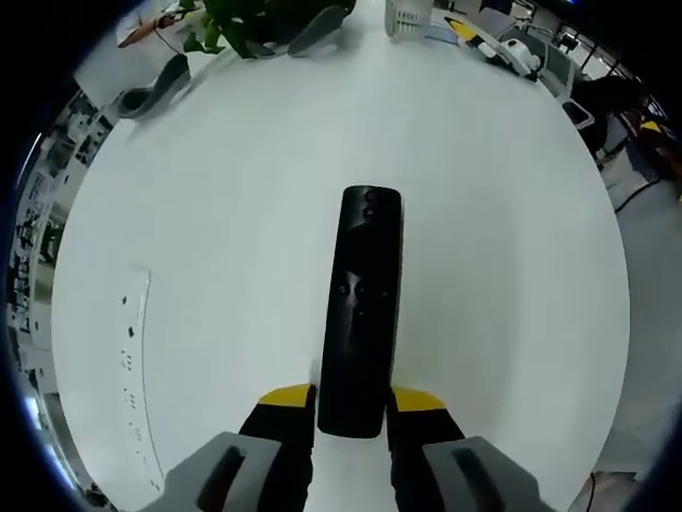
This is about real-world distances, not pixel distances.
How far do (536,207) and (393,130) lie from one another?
0.488 ft

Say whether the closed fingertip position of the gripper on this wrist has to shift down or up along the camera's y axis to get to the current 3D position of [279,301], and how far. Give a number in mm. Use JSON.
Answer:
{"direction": "up", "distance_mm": 33}

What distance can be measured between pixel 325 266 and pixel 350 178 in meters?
0.07

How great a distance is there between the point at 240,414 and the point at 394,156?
0.22 meters

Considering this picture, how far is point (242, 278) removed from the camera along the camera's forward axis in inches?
5.47

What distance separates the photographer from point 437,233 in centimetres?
14.4

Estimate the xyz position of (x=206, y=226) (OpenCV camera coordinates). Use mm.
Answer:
(-117, -37, 149)

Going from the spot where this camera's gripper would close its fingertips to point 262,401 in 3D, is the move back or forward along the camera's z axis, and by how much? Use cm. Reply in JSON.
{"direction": "back", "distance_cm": 4.2}

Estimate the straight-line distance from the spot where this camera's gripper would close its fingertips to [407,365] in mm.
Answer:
36

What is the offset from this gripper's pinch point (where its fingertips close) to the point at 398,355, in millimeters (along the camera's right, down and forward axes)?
(30, -1, 3)

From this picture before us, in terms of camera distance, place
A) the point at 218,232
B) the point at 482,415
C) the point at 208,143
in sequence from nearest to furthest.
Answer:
the point at 482,415
the point at 218,232
the point at 208,143

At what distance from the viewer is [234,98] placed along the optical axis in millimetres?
188

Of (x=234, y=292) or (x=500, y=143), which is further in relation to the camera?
(x=500, y=143)

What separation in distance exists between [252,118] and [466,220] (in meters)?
0.22

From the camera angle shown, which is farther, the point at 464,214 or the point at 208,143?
the point at 208,143

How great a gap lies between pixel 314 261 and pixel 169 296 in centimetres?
12.7

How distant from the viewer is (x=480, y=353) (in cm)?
12.6

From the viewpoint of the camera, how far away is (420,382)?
0.406 ft

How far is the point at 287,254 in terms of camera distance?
5.59 inches

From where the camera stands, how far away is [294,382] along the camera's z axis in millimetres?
125

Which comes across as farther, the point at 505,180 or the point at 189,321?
the point at 505,180

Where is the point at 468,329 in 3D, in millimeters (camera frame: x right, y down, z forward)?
(75, 36, 130)

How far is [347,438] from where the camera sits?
0.12 meters

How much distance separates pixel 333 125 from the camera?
16.7 centimetres

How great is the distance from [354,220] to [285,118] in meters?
0.15

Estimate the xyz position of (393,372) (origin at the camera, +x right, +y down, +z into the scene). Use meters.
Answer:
(0.024, 0.060, 0.125)

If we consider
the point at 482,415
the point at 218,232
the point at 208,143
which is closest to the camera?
the point at 482,415
